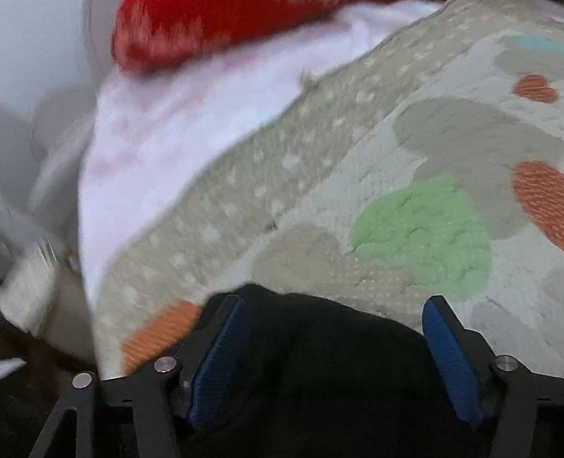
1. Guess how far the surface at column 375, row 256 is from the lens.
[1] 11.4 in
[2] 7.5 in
2
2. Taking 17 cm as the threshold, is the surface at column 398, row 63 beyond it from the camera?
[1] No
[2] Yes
2
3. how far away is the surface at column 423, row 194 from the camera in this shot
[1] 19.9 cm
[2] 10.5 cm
1
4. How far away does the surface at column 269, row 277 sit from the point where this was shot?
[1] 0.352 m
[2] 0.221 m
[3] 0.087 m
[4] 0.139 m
2
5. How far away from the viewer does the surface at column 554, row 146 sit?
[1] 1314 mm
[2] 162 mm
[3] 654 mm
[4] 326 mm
2
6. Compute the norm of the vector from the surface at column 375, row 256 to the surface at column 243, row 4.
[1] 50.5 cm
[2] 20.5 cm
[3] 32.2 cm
1
